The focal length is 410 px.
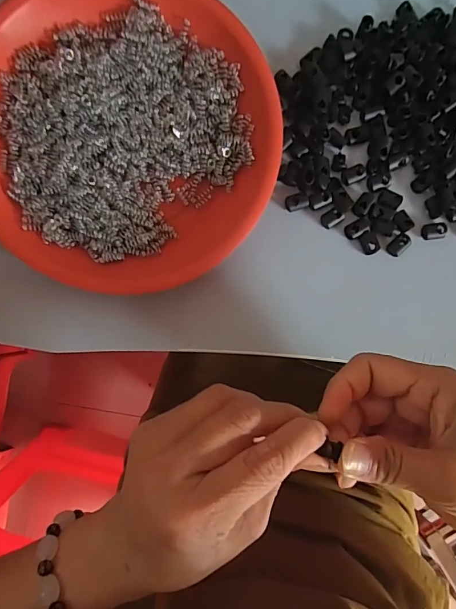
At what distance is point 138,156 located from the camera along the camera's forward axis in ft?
0.921

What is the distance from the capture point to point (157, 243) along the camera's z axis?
0.279 meters

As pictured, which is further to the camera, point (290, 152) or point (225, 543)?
point (290, 152)

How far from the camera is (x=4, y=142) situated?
0.890ft

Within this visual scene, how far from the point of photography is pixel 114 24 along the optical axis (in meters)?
0.283

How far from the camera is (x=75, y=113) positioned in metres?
0.273

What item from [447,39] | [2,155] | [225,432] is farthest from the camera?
[447,39]

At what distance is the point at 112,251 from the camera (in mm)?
272

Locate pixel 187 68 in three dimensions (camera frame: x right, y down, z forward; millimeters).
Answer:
(-26, -150, 285)

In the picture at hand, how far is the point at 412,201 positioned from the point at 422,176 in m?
0.017

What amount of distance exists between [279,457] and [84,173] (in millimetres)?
212

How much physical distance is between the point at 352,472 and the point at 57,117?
27.0cm

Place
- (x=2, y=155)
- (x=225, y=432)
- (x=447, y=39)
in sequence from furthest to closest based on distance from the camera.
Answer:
(x=447, y=39) → (x=2, y=155) → (x=225, y=432)

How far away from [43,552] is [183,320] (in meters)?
0.159

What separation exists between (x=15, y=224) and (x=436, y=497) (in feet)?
0.908

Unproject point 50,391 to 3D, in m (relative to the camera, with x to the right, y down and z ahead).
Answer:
(-0.404, 0.200, 0.922)

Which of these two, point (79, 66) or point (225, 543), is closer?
point (225, 543)

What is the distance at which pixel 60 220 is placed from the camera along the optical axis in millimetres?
267

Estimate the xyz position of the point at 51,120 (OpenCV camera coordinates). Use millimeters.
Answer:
(-110, -113, 273)

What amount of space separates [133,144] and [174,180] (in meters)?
0.034

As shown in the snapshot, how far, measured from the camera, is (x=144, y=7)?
27.8cm

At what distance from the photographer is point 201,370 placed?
1.453 ft
